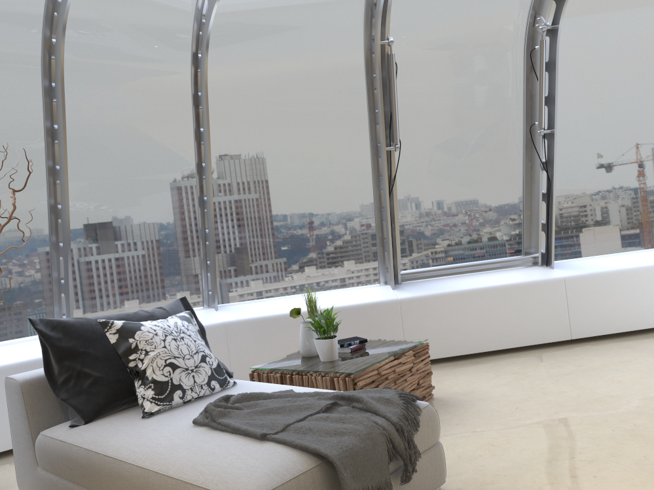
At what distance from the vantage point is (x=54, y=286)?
4593mm

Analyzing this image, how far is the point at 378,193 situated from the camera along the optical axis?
17.6 feet

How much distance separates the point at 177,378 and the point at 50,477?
2.55ft

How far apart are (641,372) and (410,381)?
173cm

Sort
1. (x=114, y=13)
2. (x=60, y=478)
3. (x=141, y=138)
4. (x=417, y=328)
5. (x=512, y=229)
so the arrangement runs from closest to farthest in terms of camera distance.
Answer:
(x=60, y=478), (x=114, y=13), (x=141, y=138), (x=417, y=328), (x=512, y=229)

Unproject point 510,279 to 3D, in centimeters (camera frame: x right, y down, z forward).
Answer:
(169, 32, 533)

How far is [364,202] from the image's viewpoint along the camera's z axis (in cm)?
542

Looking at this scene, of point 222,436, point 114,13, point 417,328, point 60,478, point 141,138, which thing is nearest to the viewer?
point 222,436

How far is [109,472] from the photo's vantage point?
247 centimetres

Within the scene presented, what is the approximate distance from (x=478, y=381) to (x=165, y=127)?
3270 mm

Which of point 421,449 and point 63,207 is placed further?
point 63,207

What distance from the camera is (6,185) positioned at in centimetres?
425

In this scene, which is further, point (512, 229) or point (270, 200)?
point (512, 229)

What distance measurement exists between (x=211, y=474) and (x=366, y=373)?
5.20 ft

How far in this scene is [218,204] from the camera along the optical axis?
5.27 m

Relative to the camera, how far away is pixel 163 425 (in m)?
2.70

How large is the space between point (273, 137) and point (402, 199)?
4.36 feet

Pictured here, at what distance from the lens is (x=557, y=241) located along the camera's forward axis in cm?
577

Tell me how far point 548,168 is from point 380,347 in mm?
2481

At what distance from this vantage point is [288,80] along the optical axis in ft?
16.5

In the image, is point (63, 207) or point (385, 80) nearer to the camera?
point (63, 207)

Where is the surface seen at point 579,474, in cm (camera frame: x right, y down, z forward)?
(117, 106, 269)

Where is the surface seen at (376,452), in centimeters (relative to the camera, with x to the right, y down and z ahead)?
(19, 80, 224)
